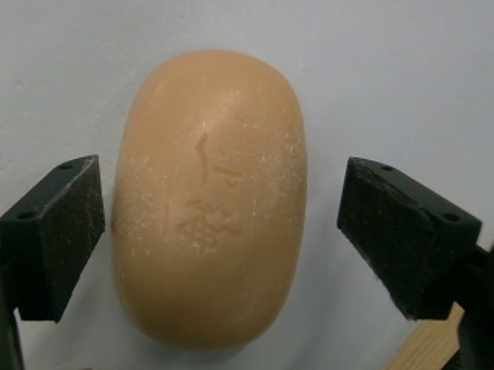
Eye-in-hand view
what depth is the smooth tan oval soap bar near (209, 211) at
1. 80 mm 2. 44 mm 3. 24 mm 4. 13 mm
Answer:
1. 80 mm
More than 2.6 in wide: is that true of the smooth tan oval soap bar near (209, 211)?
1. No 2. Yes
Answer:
1. No
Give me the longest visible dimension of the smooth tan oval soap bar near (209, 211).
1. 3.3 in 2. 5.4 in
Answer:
1. 3.3 in
